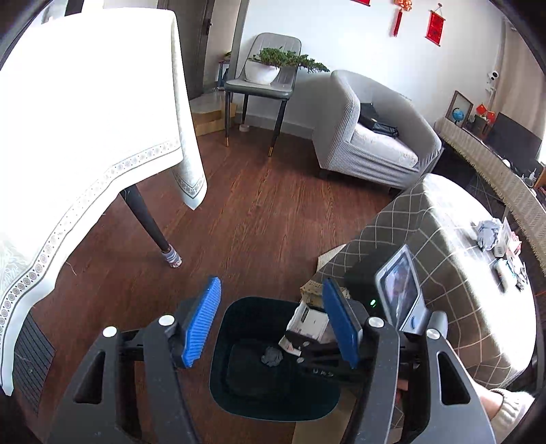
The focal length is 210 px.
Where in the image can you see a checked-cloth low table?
(454,273)

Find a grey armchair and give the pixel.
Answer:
[369, 136]

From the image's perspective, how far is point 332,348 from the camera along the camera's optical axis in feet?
0.563

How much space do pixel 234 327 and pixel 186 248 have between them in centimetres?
40.0

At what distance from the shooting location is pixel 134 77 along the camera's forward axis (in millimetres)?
185

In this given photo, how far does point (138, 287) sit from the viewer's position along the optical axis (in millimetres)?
583

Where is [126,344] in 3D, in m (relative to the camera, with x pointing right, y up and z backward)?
(-0.063, -0.052, -0.064)

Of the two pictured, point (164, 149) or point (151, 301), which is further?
point (151, 301)

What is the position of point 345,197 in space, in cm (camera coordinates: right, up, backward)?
(42.4, 16.5, -114.0)

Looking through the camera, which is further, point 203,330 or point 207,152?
point 207,152

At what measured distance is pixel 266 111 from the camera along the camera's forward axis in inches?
59.92

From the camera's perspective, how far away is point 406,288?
14.2 cm

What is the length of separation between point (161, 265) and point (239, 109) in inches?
54.30

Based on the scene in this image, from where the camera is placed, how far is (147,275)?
624 mm

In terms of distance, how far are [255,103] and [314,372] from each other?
68.19 inches

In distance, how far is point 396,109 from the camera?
1.103m

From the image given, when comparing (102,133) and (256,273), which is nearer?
(102,133)

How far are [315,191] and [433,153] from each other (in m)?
0.784

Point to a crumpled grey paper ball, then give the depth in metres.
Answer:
[272, 355], 0.507 metres

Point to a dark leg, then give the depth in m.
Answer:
(153, 229), 0.511 m

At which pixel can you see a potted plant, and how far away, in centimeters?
(266, 68), 99.2 centimeters

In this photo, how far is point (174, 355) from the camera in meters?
0.066

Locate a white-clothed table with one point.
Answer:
(85,119)
